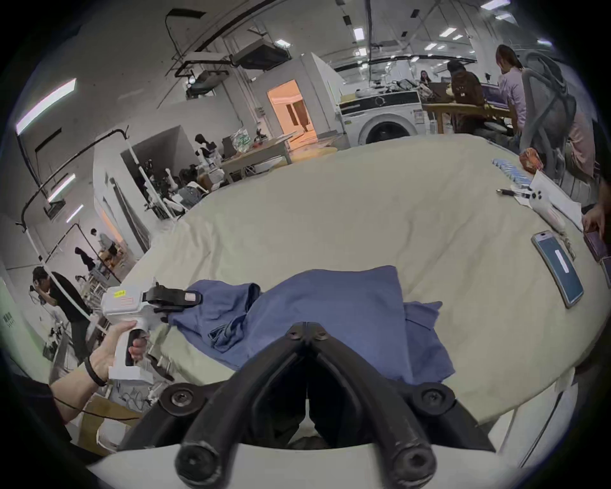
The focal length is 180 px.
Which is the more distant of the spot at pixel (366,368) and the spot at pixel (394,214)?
The spot at pixel (394,214) is deeper.
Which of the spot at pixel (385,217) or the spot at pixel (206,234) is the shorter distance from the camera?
Closer: the spot at pixel (385,217)
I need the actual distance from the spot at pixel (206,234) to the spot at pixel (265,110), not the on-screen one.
Somewhere around 252.2 in.
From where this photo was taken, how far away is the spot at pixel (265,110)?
Estimated at 196.6 in.
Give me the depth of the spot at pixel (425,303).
I'd estimate 6.9 in.
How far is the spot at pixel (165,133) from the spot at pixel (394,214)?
Somewhere around 221.1 in.
